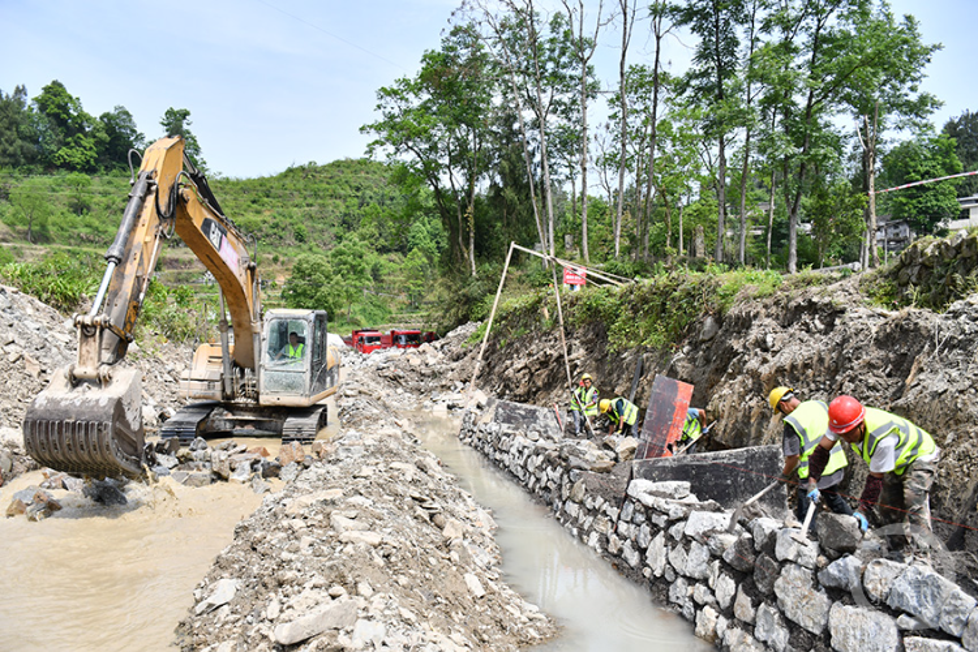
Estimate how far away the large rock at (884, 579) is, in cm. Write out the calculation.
Edges: (897, 562), (871, 601)
Physical size ≈ 28.3 cm
Size in pixels = √((897 − 871)² + (601 − 562)²) = 47 px
Focal length ≈ 600 px
Distance from the camera = focal length × physical size ÷ size in pixels = 600 × 28.3 ÷ 47 = 361.3 cm
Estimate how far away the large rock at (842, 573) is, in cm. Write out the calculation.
Edges: (817, 573), (861, 573)
Physical size ≈ 27.8 cm
Size in pixels = 861 − 817 = 44 px
Distance from the camera = focal length × physical size ÷ size in pixels = 600 × 27.8 ÷ 44 = 379.1 cm
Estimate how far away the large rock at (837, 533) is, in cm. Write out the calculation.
Edges: (817, 534), (862, 534)
Physical size ≈ 29.3 cm
Size in pixels = 862 − 817 = 45 px
Distance from the camera = focal length × physical size ÷ size in pixels = 600 × 29.3 ÷ 45 = 390.7 cm
